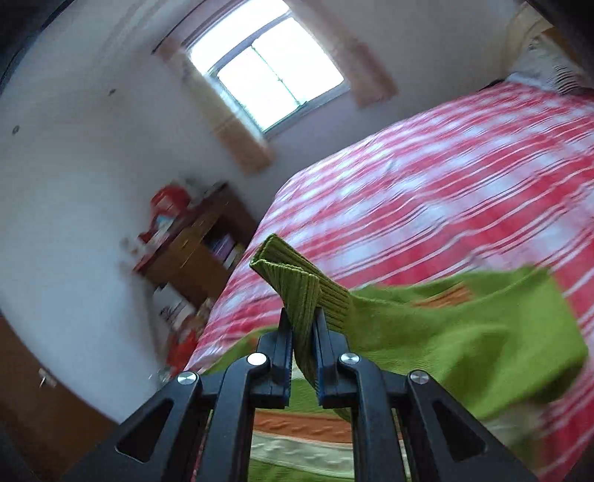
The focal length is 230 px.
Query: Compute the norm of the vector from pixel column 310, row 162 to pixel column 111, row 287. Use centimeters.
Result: 206.5
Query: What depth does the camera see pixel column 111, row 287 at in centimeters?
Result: 137.0
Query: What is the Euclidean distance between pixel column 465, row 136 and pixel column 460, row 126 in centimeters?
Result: 12.7
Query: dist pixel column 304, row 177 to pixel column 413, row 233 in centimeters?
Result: 87.3
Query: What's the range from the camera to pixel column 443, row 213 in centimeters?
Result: 34.2
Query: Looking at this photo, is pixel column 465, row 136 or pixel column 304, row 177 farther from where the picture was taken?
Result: pixel column 304, row 177
